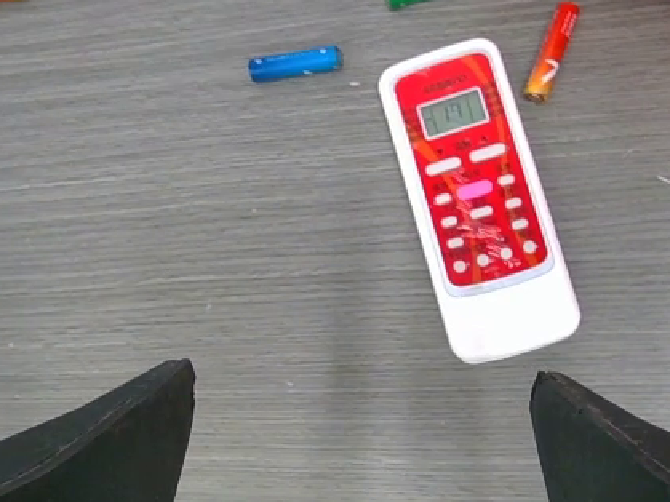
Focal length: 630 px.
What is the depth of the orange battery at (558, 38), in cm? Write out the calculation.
Physical span: about 4.5 cm
Edge pixels: (533, 102), (573, 4)
Span in the image = sqrt((573 - 533)^2 + (102 - 4)^2) = 106 px
Depth = focal length * physical span / span in the image = 630 * 4.5 / 106 = 26.7 cm
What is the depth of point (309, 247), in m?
0.28
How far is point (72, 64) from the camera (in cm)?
31.5
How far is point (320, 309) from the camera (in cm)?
28.1
